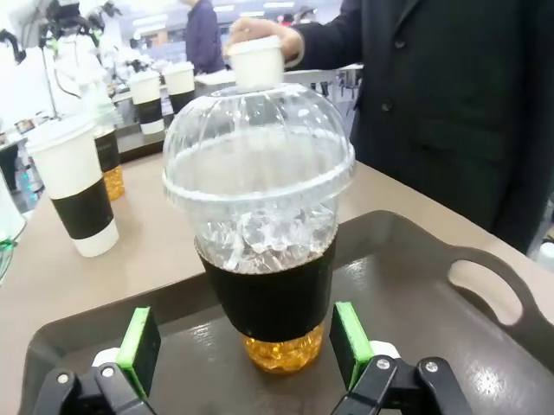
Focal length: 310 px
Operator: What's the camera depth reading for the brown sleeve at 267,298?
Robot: Close to 14.0 cm.
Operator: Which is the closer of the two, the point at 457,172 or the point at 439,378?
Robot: The point at 439,378.
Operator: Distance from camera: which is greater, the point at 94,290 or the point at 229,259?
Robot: Farther: the point at 94,290
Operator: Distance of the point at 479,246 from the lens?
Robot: Looks like 29.6 cm.
